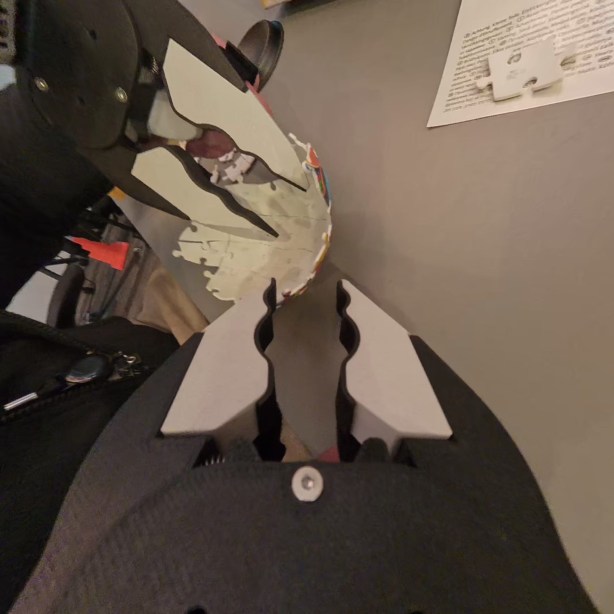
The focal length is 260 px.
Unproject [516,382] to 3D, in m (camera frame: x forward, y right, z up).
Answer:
(0.119, 0.097, -0.035)

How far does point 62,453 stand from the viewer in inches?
6.76

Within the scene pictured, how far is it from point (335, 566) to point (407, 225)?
0.536ft

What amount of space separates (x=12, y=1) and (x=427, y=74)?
21.6 cm

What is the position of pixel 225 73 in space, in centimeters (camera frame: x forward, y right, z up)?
(12.8, -4.1, 11.7)

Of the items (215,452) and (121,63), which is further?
(121,63)

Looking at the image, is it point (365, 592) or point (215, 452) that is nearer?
point (365, 592)

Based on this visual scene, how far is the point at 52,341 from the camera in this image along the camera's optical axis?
0.221 metres

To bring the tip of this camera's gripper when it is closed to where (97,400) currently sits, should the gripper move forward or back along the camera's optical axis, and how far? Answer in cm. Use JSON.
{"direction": "forward", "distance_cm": 4.5}

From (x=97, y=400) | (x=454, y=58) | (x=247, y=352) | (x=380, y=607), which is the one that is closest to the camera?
(x=380, y=607)

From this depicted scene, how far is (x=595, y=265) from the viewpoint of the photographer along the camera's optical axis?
10.8cm

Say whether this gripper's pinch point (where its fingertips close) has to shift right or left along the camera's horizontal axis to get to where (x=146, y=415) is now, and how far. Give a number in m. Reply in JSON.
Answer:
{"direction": "left", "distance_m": 0.041}

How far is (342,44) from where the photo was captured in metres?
0.220

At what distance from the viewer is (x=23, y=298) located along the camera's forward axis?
114.03 inches

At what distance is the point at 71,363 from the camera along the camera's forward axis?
21.1 cm

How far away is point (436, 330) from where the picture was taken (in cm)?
14.3

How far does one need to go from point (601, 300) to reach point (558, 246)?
0.028 meters

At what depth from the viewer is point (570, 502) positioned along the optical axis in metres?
0.103

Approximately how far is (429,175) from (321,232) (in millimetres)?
73

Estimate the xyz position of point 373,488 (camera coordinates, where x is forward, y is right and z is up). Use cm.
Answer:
(4.9, 1.3, -3.5)

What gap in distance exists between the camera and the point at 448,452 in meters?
0.059

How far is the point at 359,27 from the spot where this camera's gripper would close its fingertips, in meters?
0.225

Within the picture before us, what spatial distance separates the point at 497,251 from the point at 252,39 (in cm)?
35.2

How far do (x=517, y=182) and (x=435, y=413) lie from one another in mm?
132

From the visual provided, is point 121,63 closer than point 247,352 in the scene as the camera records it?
No

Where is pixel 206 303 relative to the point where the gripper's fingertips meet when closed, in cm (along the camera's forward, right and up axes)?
(14.1, -11.5, -1.1)

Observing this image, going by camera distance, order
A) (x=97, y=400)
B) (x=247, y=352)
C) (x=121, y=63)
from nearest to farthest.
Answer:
(x=247, y=352)
(x=121, y=63)
(x=97, y=400)
